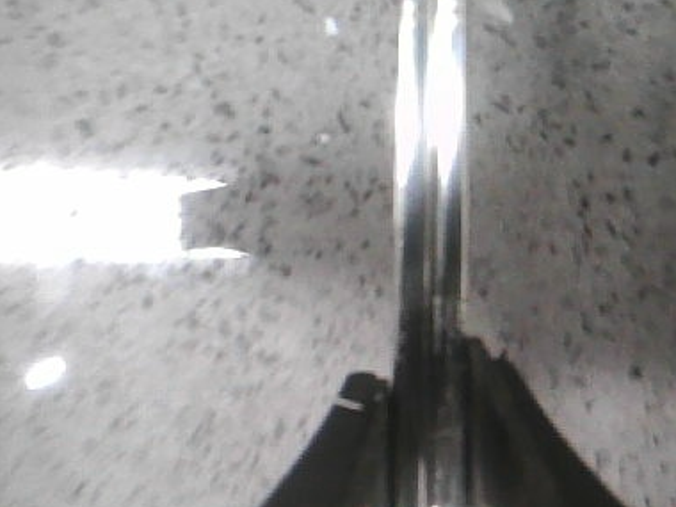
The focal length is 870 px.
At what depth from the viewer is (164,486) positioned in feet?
0.584

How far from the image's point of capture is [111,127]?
6.22 inches

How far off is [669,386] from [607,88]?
58 mm

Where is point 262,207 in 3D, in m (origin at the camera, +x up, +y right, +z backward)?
(0.008, -0.014, -0.160)

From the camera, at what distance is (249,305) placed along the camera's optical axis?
0.544 feet

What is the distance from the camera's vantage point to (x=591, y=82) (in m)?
0.148

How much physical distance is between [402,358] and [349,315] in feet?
0.112

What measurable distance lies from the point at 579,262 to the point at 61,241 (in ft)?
0.309

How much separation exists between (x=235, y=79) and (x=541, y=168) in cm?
5.6

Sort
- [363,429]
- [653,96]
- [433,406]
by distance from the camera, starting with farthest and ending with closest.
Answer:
[653,96] → [433,406] → [363,429]

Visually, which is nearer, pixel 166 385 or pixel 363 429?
pixel 363 429

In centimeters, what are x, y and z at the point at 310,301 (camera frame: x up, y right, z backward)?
(-0.9, -0.5, -16.4)

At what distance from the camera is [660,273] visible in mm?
157

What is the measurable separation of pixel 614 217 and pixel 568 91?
25 mm

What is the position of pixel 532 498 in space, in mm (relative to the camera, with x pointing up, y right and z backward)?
(-23, 18, -81)

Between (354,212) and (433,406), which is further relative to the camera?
(354,212)

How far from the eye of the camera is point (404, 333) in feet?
0.450

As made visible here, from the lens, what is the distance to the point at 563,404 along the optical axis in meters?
0.166

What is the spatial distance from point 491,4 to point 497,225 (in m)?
0.039

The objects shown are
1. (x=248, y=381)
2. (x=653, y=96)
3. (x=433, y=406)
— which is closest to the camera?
(x=433, y=406)

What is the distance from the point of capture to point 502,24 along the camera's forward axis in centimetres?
14.6

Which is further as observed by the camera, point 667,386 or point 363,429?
point 667,386

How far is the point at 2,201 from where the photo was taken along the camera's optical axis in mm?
164
